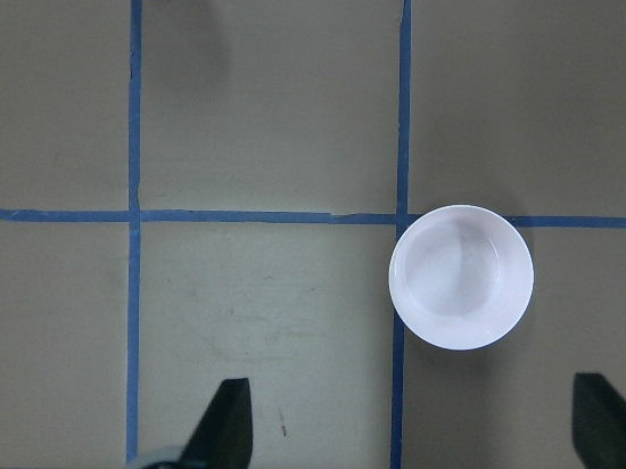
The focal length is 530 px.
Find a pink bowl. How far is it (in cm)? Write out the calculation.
Location: (460, 277)
Opposite edges: (388, 277), (534, 277)
Span in pixels = 534 - 388 = 146 px
Physical span ≈ 11.9 cm
Depth = focal length * physical span / span in pixels = 530 * 11.9 / 146 = 43.2 cm
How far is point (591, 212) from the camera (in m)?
0.474
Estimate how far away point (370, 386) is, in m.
0.475
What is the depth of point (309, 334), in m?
0.473
